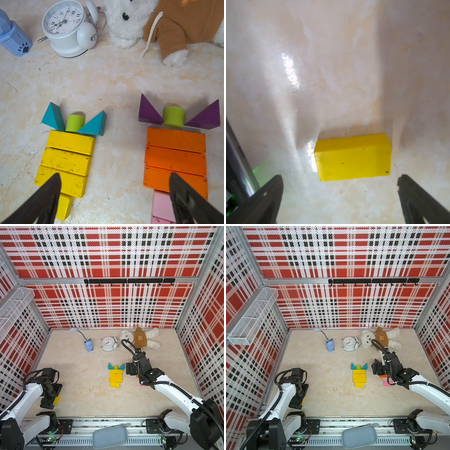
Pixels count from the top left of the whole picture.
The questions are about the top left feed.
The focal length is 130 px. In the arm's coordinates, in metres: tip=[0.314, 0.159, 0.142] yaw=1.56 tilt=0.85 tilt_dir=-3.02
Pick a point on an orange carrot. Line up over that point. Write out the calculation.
Orange carrot: at (176, 158)
Spot straight below the gripper: (124, 171)
Error right in the picture ≈ 0.082 m
Error up in the picture ≈ 0.020 m
Picture right, in the arm's axes = (cos(yaw), sin(yaw)) = (cos(1.56), sin(1.56)) = (0.011, 1.000)
Picture up, in the arm's axes = (-sin(yaw), cos(yaw)) = (-1.000, 0.011)
Move = error right × picture right + error up × picture up = 0.082 × (0.011, 1.000) + 0.020 × (-1.000, 0.011) = (-0.019, 0.082) m
New position = tip + move = (0.314, 0.159) + (-0.019, 0.082) = (0.295, 0.241) m
Length of the move = √((-0.019)² + 0.082²) = 0.084 m
Lined up before moving (within 0.02 m)? 0.084 ≥ 0.02, so no
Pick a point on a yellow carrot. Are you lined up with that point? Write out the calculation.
Yellow carrot: at (66, 161)
Spot straight below the gripper: (124, 171)
Error right in the picture ≈ -0.102 m
Error up in the picture ≈ 0.015 m
Picture right, in the arm's axes = (cos(yaw), sin(yaw)) = (cos(1.56), sin(1.56)) = (0.011, 1.000)
Picture up, in the arm's axes = (-sin(yaw), cos(yaw)) = (-1.000, 0.011)
Move = error right × picture right + error up × picture up = -0.102 × (0.011, 1.000) + 0.015 × (-1.000, 0.011) = (-0.016, -0.102) m
New position = tip + move = (0.314, 0.159) + (-0.016, -0.102) = (0.298, 0.057) m
Length of the move = √((-0.016)² + (-0.102)²) = 0.103 m
Lined up (within 0.02 m)? 0.103 ≥ 0.02, so no
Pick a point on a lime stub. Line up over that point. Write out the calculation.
Lime stub: at (75, 122)
Spot straight below the gripper: (124, 171)
Error right in the picture ≈ -0.092 m
Error up in the picture ≈ 0.080 m
Picture right, in the arm's axes = (cos(yaw), sin(yaw)) = (cos(1.56), sin(1.56)) = (0.011, 1.000)
Picture up, in the arm's axes = (-sin(yaw), cos(yaw)) = (-1.000, 0.011)
Move = error right × picture right + error up × picture up = -0.092 × (0.011, 1.000) + 0.080 × (-1.000, 0.011) = (-0.081, -0.091) m
New position = tip + move = (0.314, 0.159) + (-0.081, -0.091) = (0.233, 0.068) m
Length of the move = √((-0.081)² + (-0.091)²) = 0.122 m
Lined up before moving (within 0.02 m)? 0.122 ≥ 0.02, so no
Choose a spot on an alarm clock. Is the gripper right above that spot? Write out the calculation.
Alarm clock: at (66, 25)
Spot straight below the gripper: (124, 171)
Error right in the picture ≈ -0.119 m
Error up in the picture ≈ 0.278 m
Picture right, in the arm's axes = (cos(yaw), sin(yaw)) = (cos(1.56), sin(1.56)) = (0.011, 1.000)
Picture up, in the arm's axes = (-sin(yaw), cos(yaw)) = (-1.000, 0.011)
Move = error right × picture right + error up × picture up = -0.119 × (0.011, 1.000) + 0.278 × (-1.000, 0.011) = (-0.279, -0.116) m
New position = tip + move = (0.314, 0.159) + (-0.279, -0.116) = (0.035, 0.043) m
Length of the move = √((-0.279)² + (-0.116)²) = 0.302 m
Lined up (within 0.02 m)? 0.302 ≥ 0.02, so no
